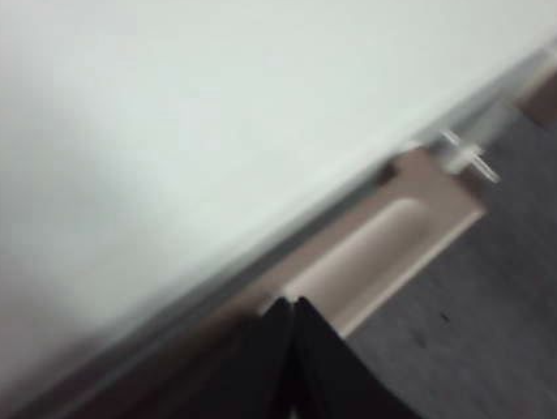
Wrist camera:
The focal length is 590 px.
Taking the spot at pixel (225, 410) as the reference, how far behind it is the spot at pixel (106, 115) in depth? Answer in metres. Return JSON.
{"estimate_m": 0.043}

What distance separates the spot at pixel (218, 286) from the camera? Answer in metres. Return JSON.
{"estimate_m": 0.125}

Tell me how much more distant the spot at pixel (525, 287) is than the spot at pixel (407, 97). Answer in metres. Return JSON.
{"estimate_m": 0.237}

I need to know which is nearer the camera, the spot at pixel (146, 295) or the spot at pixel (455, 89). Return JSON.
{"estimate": "spot at pixel (146, 295)"}

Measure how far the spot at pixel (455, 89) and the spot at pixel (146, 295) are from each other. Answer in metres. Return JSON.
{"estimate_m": 0.099}

